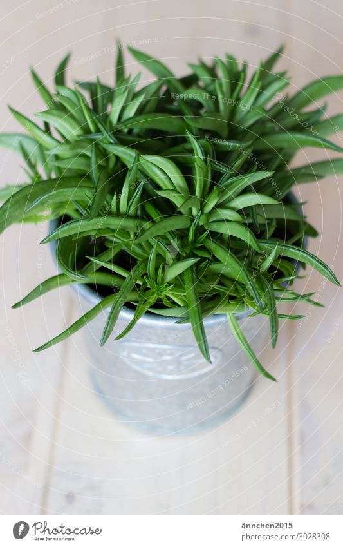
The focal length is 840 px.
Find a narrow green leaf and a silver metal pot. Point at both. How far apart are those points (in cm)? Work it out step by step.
Narrow green leaf: at (93, 227), depth ≈ 39.2 cm
Silver metal pot: at (170, 368), depth ≈ 45.5 cm
Gap across the image ≈ 8.1 cm
Depth gap = 45.5 - 39.2 = 6.3 cm
Straight-line distance = √(gap across the image² + depth gap²) = √(8.1² + 6.3²) = 10.3 cm
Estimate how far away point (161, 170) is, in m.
0.41
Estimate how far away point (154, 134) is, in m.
0.45
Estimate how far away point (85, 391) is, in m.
0.51
